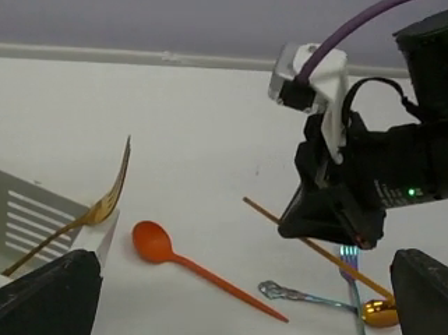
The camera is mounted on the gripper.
Is the robot's gripper left of the orange spoon located at (152,242) in this frame? Answer yes or no.
No
to avoid bumping into the orange handle located at (186,263), should the gripper go left or right?
right
Is it true that advancing the gripper 0.3 m would make its fingertips overshoot the orange handle located at (186,263)? Answer yes or no.
Yes
